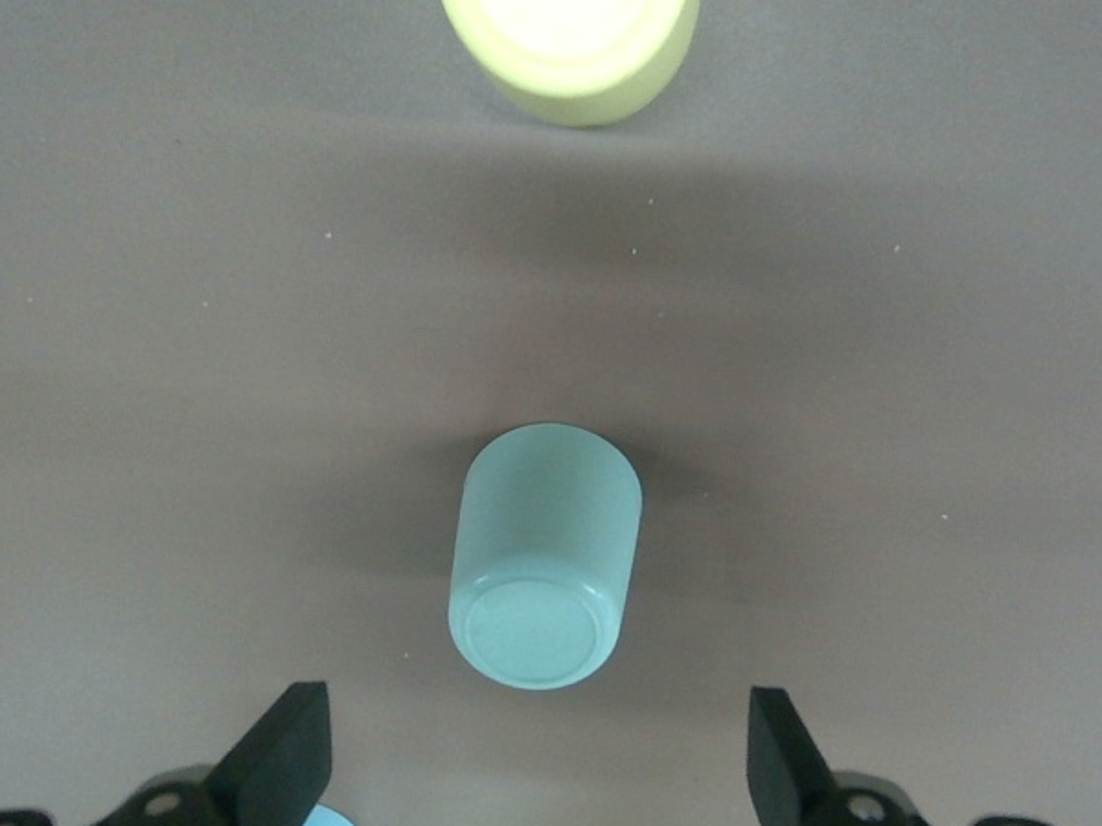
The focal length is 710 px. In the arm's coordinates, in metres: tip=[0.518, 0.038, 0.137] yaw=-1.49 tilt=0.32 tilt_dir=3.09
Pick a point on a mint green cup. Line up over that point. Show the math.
Mint green cup: pixel (547, 554)
Where the gripper would land: (567, 521)
Gap right in the picture ≈ -0.005 m
Gap up in the picture ≈ -0.004 m
Picture right, in the arm's axes = (cos(yaw), sin(yaw)) = (cos(-1.49), sin(-1.49)) = (0.081, -0.997)
Picture up, in the arm's axes = (-sin(yaw), cos(yaw)) = (0.997, 0.081)
Move = gap right × picture right + gap up × picture up = -0.005 × (0.081, -0.997) + (-0.004) × (0.997, 0.081) = (-0.004, 0.005) m
Goal = tip + move = (0.518, 0.038) + (-0.004, 0.005) = (0.514, 0.043) m
Length of the move = √((-0.004)² + 0.005²) = 0.006 m
Lined up to begin with (within 0.02 m)? 0.006 < 0.02, so yes
